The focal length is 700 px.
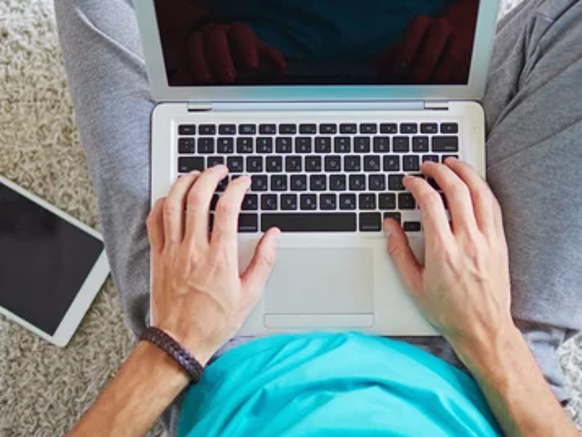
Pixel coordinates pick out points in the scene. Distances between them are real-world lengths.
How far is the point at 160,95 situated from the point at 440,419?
16.9 inches

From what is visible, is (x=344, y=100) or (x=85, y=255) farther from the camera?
(x=85, y=255)

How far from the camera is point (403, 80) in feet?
2.30

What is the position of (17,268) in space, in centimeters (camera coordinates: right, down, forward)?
(-39, 7, 101)

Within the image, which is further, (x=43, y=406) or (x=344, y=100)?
(x=43, y=406)

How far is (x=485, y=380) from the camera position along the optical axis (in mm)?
709

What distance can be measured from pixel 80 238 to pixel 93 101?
0.29 m

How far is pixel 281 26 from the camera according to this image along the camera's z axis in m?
0.65

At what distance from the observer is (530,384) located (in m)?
0.70

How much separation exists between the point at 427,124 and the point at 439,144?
24mm

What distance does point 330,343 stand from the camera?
720mm

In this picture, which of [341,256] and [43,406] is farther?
[43,406]

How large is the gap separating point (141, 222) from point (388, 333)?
30 centimetres

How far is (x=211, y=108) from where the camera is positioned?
2.48 ft

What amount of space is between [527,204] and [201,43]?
0.38m

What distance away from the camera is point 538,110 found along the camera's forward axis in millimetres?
737

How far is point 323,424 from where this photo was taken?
0.63 meters

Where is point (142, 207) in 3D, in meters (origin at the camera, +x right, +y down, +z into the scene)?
(-0.16, -0.01, 0.78)

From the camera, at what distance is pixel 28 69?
1050mm

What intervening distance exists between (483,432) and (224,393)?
0.83ft

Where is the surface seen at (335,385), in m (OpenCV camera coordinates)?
(0.04, 0.16, 0.68)
